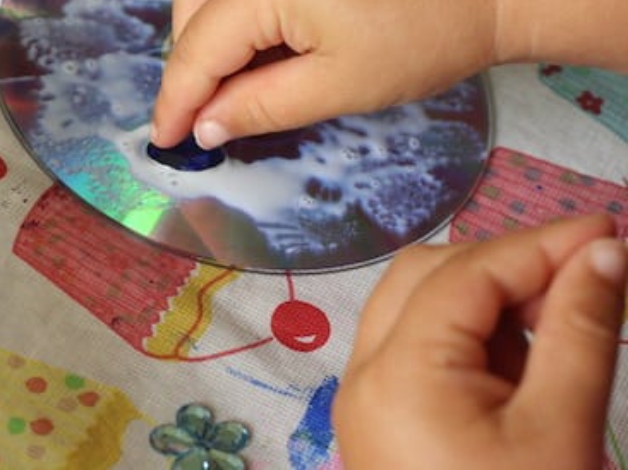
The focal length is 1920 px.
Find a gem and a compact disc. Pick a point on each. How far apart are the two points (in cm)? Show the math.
Gem: at (187, 156), depth ≈ 44.5 cm
Compact disc: at (259, 182), depth ≈ 44.6 cm
Offset in the image plane ≈ 1.8 cm
Depth offset = 44.6 - 44.5 = 0.1 cm
Total distance = √(offset in the image plane² + depth offset²) = √(1.8² + 0.1²) = 1.8 cm
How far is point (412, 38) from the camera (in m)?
0.42
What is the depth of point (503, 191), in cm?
46.1
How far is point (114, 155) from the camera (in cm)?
44.6
